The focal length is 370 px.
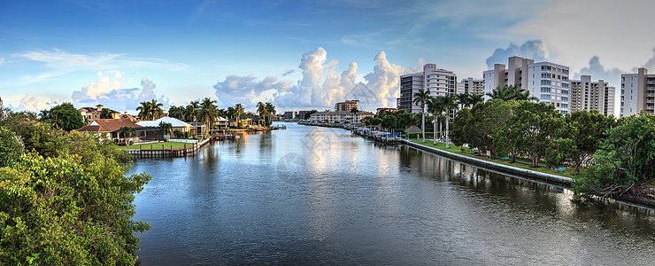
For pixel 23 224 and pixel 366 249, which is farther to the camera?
pixel 366 249

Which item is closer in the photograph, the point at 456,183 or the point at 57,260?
the point at 57,260

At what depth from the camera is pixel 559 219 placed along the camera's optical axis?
79.9ft

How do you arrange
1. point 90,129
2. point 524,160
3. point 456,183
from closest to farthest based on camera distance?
point 456,183 → point 524,160 → point 90,129

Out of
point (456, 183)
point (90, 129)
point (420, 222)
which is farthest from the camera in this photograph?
point (90, 129)

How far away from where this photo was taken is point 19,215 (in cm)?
1197

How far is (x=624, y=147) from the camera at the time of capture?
28906 millimetres

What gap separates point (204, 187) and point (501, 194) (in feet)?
87.9

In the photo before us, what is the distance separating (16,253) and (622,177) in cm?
3807

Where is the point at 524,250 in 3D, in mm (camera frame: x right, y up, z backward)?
(10228, -6091, -19031)

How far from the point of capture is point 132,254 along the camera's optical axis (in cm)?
1664

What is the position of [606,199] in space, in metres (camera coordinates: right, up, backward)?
(22.24, -5.32, -29.19)

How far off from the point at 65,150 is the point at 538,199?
34378 millimetres

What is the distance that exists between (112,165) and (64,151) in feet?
28.2

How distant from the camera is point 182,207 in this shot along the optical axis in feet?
88.7

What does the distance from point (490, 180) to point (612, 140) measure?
11792 mm

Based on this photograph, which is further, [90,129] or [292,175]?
[90,129]

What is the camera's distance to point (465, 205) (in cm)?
2839

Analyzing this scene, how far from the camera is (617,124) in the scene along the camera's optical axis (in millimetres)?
32781

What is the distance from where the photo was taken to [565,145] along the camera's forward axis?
34.4 meters

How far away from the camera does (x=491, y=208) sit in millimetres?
27391

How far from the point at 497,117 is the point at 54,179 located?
4915 cm

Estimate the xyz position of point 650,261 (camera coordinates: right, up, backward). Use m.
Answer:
(15.60, -6.18, -17.72)
